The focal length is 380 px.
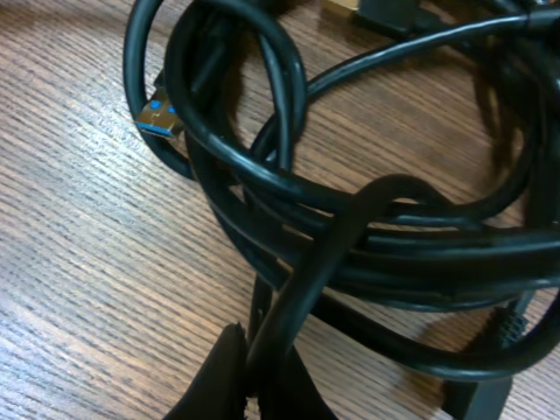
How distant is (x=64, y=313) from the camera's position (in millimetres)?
119

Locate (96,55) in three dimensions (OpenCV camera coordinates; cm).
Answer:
(-6.0, -5.1, 12.0)

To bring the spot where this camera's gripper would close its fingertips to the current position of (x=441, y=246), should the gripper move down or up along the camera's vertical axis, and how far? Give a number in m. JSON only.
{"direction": "up", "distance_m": 0.026}

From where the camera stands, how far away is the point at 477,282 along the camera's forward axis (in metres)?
0.080

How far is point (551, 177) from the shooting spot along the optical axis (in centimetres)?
11.9

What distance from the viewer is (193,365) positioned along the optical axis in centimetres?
12.6

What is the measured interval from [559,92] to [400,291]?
8.5cm

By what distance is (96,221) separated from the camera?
121mm

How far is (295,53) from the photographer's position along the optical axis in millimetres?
112

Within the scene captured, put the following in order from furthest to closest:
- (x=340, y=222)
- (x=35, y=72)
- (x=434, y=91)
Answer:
(x=434, y=91) → (x=35, y=72) → (x=340, y=222)

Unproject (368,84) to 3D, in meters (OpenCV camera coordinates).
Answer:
(0.031, -0.044, 0.136)

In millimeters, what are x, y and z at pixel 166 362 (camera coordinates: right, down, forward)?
(-38, 51, 125)

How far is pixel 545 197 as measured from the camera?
0.119 m

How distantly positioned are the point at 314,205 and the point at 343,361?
0.218 feet

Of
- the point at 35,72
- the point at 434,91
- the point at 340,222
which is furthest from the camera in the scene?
the point at 434,91

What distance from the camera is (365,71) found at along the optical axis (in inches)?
5.35

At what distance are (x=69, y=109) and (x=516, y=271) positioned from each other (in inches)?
5.16

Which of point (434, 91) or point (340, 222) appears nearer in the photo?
point (340, 222)

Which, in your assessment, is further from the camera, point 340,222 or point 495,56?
point 495,56

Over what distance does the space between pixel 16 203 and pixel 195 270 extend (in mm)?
61

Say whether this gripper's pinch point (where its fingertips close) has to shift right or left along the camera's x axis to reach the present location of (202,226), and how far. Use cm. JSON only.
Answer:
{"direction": "left", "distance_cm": 2.0}

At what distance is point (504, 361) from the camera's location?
93mm

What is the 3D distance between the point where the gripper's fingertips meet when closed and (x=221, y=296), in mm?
36

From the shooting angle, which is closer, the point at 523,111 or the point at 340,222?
the point at 340,222

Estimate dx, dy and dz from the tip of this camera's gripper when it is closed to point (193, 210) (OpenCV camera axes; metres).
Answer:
(-0.023, -0.034, 0.031)

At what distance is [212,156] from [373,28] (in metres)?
0.073

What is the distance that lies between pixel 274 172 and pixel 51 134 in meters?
0.077
